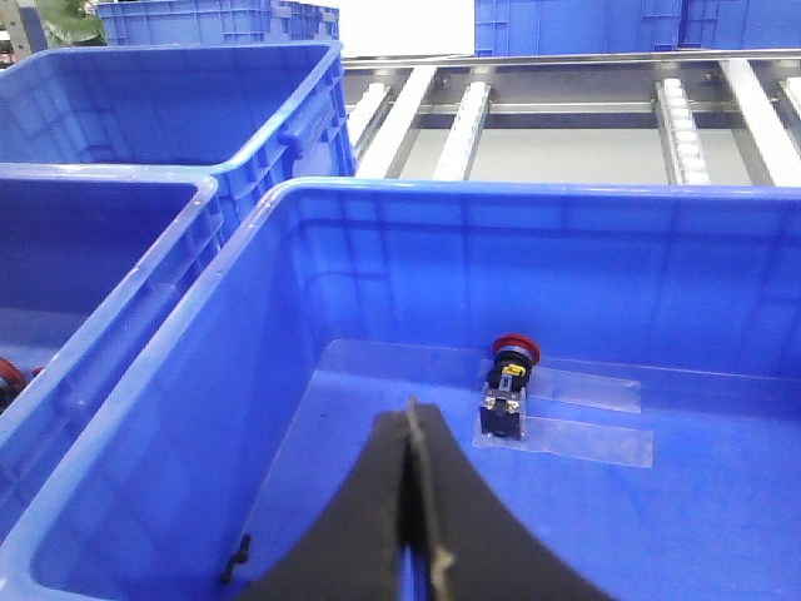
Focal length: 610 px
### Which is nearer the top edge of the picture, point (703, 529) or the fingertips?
The fingertips are nearer the top of the picture than point (703, 529).

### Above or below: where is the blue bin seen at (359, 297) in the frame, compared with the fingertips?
The blue bin seen at (359, 297) appears above the fingertips in the frame.

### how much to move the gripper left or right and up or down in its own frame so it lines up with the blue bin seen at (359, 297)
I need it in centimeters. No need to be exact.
Aligning the claw with the blue bin seen at (359, 297) in the tool frame takes 4 centimeters left and 12 centimeters down.

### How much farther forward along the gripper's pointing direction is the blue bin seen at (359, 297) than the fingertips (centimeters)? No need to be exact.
Only counting the approach direction, the blue bin seen at (359, 297) is forward of the fingertip plane by 38 centimeters.

